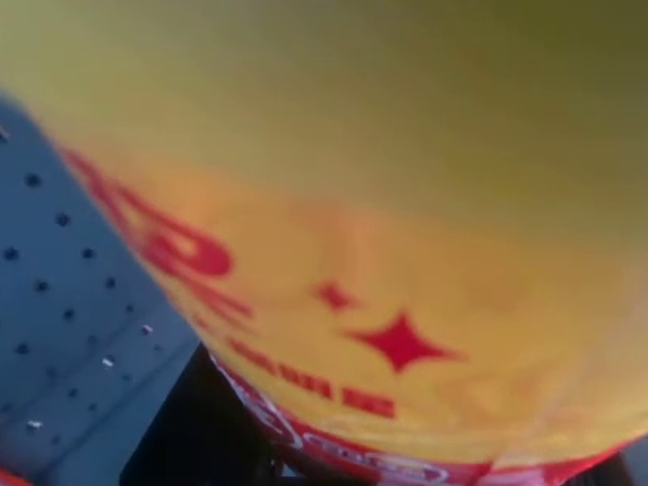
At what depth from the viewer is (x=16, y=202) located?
0.707 feet

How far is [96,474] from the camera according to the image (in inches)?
11.73

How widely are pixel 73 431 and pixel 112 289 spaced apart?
9.3 centimetres

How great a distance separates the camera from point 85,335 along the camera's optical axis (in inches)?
11.03

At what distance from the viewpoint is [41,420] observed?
28.1 centimetres

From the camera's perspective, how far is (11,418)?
0.265 m

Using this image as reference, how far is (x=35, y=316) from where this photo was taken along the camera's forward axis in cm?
24.9

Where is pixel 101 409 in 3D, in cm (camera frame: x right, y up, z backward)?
(-13.2, -10.0, -31.5)

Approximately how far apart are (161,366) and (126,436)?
0.047 meters

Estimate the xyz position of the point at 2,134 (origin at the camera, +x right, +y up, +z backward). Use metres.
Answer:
(-0.119, 0.040, -0.202)

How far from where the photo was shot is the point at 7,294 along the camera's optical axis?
0.759 ft

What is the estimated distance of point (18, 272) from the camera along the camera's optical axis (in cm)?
23.1

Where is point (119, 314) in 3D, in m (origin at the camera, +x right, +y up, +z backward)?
(-0.113, -0.040, -0.294)

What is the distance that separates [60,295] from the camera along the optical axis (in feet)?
0.837
